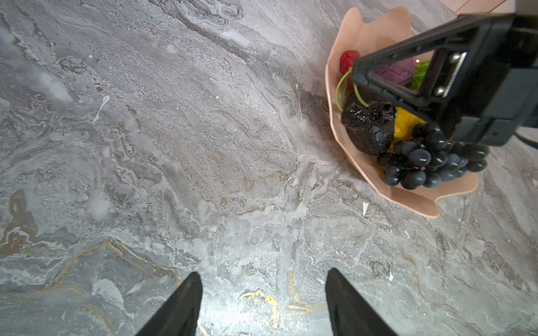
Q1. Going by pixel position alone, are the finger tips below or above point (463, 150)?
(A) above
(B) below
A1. B

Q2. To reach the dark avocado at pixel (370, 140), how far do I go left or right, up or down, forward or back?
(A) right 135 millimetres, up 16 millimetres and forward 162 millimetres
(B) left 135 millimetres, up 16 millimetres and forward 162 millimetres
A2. A

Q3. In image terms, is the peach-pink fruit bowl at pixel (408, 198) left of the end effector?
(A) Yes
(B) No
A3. B

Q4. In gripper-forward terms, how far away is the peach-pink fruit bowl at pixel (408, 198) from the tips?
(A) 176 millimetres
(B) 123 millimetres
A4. B

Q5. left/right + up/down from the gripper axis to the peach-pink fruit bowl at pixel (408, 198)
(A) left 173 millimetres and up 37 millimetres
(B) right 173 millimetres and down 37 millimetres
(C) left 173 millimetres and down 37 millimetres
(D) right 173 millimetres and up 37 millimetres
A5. B

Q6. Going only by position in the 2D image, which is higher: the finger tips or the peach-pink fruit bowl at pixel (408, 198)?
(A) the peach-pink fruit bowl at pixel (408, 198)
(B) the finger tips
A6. A

